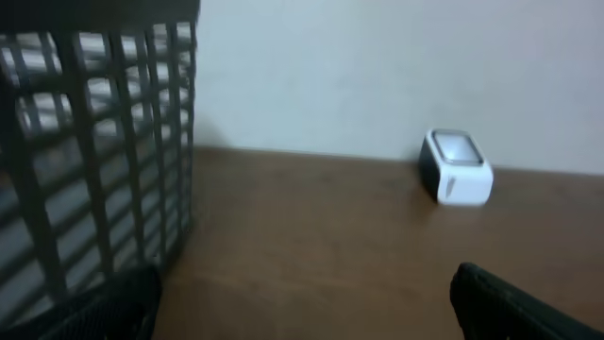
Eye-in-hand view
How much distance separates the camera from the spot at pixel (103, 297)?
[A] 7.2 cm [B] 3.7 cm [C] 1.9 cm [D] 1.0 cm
A
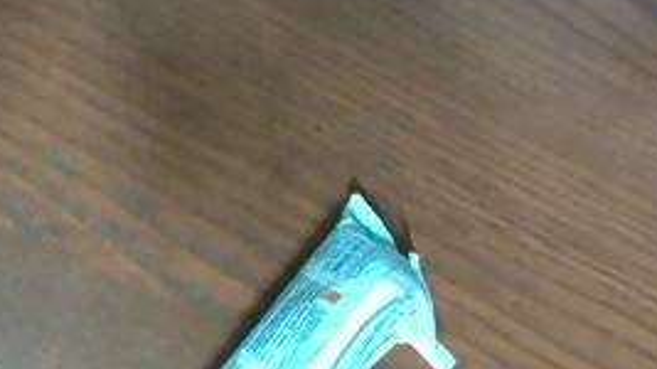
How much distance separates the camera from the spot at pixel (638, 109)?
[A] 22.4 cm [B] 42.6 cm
B
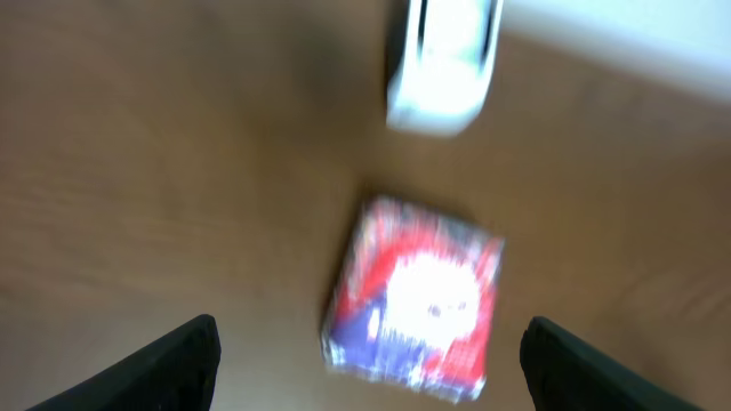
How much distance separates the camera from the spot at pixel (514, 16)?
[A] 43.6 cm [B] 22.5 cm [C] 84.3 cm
A
